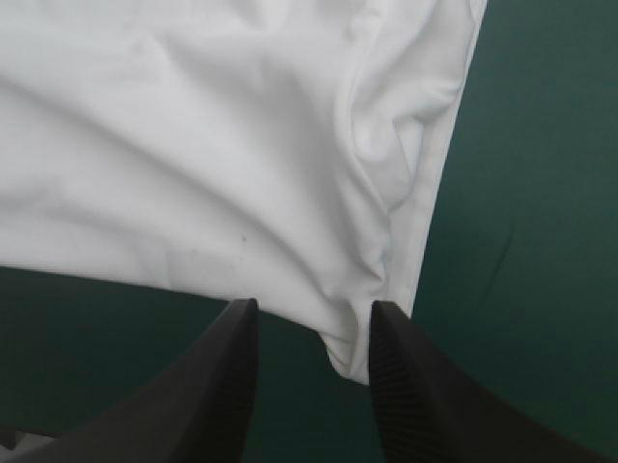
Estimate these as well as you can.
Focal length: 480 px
Checking: how far is the T-shirt at <194, 144> from my camera right now? Tell me briefly. Approximately 23.9 cm.
Checking: how far is the spot at <353, 25> from my camera right now? Tell me briefly. Approximately 19.4 cm.
Checking: how far is the spot at <433, 320> from my camera right now? Tell me briefly. Approximately 24.2 cm.
Checking: how far is the spot at <77, 98> from my camera right now? Tell me briefly. Approximately 25.8 cm.
Checking: how far is the spot at <612, 190> from my camera right now? Tell me briefly. Approximately 22.0 cm.
